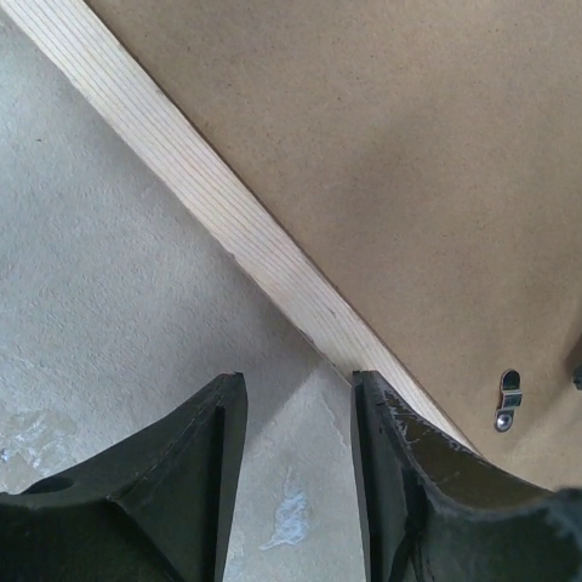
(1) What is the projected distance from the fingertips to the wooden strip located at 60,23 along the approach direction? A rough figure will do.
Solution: 0.05 meters.
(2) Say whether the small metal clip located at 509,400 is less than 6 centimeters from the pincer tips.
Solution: Nope.
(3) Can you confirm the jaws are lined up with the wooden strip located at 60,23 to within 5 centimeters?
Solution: Nope.
